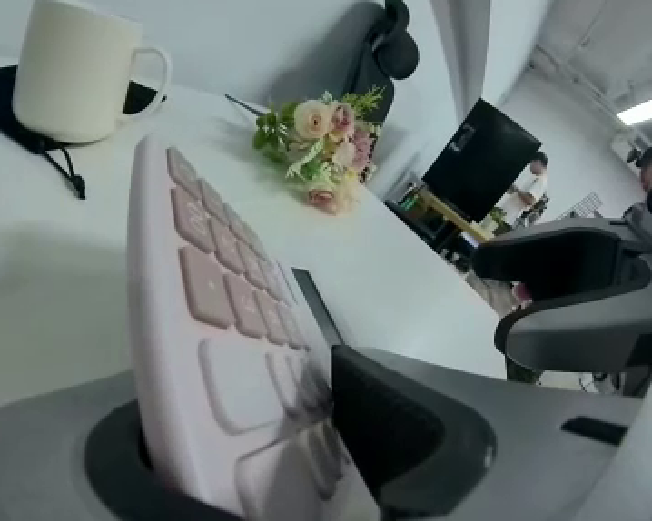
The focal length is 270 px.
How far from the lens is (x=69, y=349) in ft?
0.28

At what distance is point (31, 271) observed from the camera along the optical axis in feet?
0.28

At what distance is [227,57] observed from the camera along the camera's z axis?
1.327 ft

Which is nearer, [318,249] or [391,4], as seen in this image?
[318,249]

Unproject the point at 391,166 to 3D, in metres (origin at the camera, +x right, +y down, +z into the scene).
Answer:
(0.520, -0.717, 2.032)

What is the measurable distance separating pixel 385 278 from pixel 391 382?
226mm

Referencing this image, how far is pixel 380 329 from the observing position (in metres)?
0.23

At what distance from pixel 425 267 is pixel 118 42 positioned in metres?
0.42

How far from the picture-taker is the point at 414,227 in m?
1.10

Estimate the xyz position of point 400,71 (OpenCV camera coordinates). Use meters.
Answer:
(0.263, -0.602, 0.759)

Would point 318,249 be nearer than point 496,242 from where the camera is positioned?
No

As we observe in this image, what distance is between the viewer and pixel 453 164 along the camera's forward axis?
47.62 inches

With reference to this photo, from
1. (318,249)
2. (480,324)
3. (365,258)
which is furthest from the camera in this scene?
(480,324)

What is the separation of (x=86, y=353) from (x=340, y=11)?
77.8 centimetres

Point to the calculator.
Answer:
(213, 316)

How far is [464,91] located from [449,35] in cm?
122.9

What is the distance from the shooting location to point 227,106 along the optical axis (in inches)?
15.87

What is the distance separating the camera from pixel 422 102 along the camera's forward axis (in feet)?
4.78
